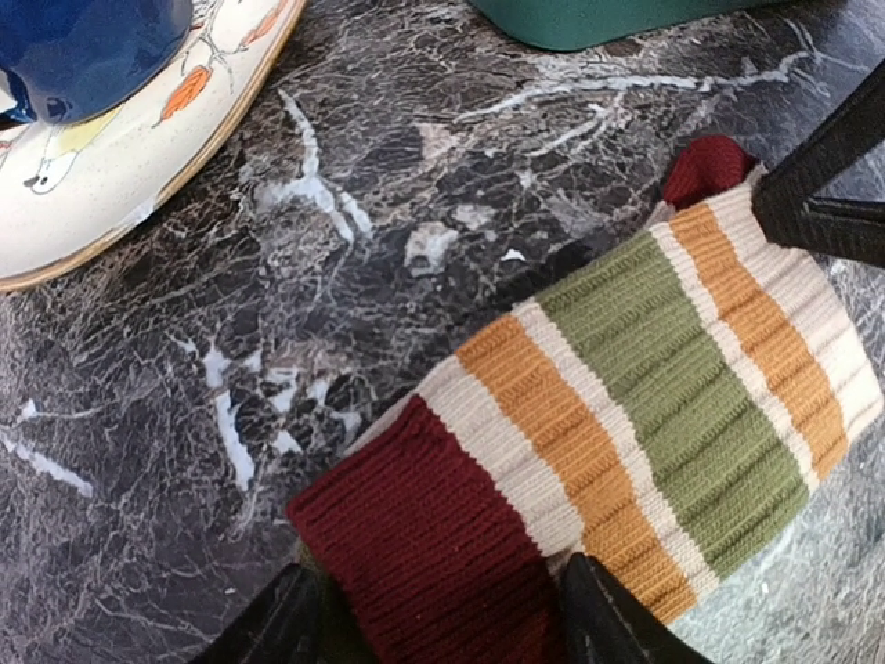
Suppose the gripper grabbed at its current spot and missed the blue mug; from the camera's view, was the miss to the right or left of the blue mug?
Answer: right
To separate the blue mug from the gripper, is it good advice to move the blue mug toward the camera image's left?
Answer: yes
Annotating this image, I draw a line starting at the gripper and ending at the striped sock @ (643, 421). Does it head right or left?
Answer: right
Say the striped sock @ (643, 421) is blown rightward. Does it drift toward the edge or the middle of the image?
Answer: the edge
